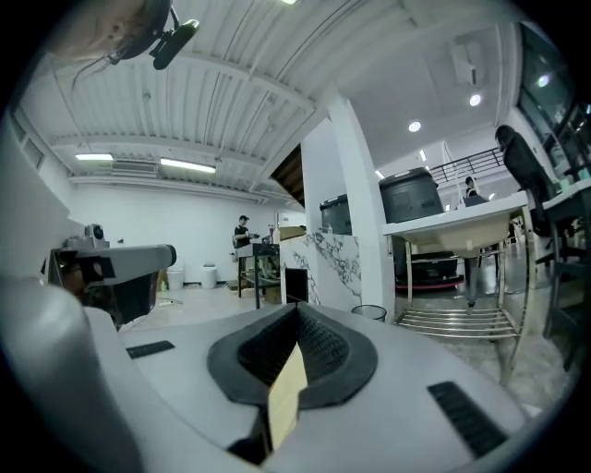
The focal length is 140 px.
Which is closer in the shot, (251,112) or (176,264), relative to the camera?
(251,112)

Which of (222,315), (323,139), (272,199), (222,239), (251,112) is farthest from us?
(272,199)

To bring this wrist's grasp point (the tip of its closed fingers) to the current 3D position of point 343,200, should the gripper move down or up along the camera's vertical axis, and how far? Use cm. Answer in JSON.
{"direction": "up", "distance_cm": 42.6}

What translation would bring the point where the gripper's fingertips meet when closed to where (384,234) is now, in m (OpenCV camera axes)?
(0.440, -0.051, 0.521)

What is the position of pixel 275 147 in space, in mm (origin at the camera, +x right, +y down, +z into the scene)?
(-442, -1706, 2446)

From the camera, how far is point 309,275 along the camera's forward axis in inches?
31.11

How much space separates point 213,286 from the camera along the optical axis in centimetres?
293.4

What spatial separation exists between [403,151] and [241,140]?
6.687 metres

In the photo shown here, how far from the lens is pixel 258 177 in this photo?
10.671 feet

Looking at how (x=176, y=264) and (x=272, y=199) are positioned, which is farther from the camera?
(x=272, y=199)

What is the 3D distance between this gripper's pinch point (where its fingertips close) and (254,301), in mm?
2278

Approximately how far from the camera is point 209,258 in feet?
10.737

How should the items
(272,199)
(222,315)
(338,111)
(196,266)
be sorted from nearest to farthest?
(338,111), (222,315), (196,266), (272,199)

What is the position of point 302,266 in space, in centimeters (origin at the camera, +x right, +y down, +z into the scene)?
(2.7, 20.6, 85.5)

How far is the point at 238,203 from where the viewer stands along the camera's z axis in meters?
4.017

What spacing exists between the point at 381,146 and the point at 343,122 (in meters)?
5.434

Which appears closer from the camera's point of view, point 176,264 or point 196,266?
point 176,264

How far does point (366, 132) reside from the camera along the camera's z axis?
420.3 centimetres

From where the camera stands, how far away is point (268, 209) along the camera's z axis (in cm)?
460.0

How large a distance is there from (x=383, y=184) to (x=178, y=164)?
136.77 inches

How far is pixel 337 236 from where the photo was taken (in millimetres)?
888

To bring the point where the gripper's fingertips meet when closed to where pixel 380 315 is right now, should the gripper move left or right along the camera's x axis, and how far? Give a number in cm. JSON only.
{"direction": "right", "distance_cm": 55.8}

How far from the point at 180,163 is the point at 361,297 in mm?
3592

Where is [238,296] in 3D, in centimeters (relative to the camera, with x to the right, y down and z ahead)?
(-105.3, 110.5, 222.1)

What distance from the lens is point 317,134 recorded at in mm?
2415

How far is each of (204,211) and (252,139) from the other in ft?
7.647

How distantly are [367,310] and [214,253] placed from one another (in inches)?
146.75
